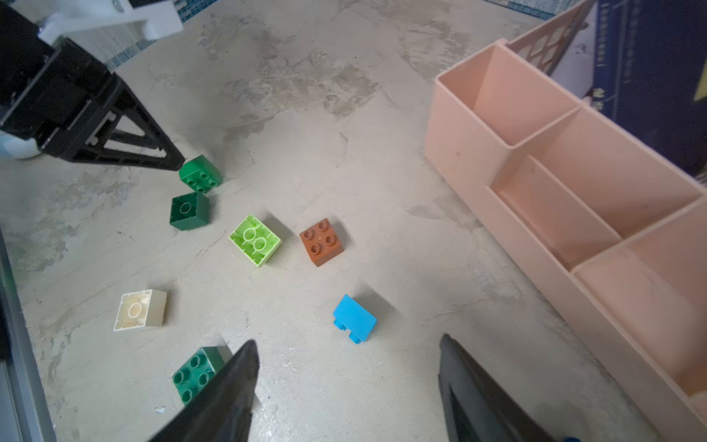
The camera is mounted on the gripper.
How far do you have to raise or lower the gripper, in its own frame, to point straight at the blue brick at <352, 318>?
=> 6.5 centimeters down
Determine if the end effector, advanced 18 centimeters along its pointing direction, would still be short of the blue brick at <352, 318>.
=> No
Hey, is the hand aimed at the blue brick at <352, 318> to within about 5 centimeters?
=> No
